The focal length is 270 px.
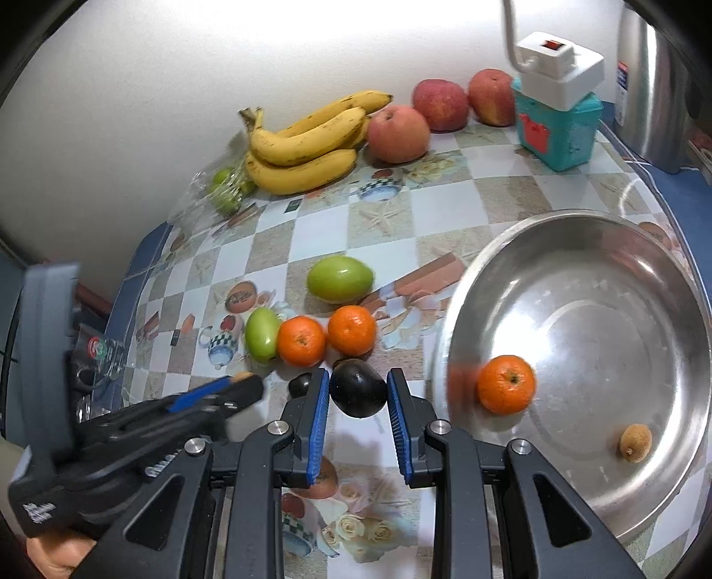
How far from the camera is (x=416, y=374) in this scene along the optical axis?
18.5 cm

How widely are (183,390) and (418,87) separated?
475 mm

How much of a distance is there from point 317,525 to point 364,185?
331mm

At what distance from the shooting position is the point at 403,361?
19.2cm

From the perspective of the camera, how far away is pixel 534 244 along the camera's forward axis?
163 mm

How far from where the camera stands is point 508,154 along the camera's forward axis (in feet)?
0.754

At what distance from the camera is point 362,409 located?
0.370ft

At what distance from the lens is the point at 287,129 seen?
1.010ft

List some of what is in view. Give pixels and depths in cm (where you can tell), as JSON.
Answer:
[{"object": "dark cherry", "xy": [358, 394], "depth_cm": 11.1}, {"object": "steel bowl", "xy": [632, 250]}, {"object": "steel kettle", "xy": [654, 85]}, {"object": "white power plug", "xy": [567, 79]}]

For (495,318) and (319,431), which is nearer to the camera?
(319,431)

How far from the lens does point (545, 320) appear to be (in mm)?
160

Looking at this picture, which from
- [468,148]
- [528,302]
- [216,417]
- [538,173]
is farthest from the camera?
[468,148]

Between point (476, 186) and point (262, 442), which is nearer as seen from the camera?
point (262, 442)

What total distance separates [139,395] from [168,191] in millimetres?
450

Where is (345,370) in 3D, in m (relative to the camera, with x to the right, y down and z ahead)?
(-0.004, 0.028, 0.115)

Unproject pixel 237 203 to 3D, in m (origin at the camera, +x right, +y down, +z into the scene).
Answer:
(-0.181, -0.159, 0.374)

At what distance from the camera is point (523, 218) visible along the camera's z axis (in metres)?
0.195

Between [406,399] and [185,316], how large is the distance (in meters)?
0.349
